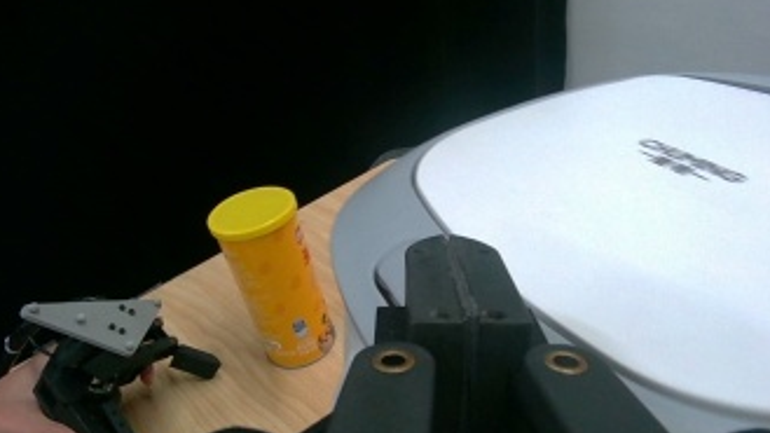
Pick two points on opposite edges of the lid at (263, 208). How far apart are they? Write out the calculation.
Real span ~ 6.8 cm
Edges: (209, 227), (293, 199)
Apparent span = sqrt((293 - 209)**2 + (227 - 199)**2) = 89 px
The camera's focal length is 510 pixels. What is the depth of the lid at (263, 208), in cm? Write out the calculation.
Depth = focal length * real span / apparent span = 510 * 6.8 / 89 = 39.0 cm
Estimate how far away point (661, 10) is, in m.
1.522
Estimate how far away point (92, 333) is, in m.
0.336
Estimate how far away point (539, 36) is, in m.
1.487
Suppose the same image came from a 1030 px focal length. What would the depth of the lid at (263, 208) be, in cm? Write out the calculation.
Depth = focal length * real span / apparent span = 1030 * 6.8 / 89 = 78.7 cm
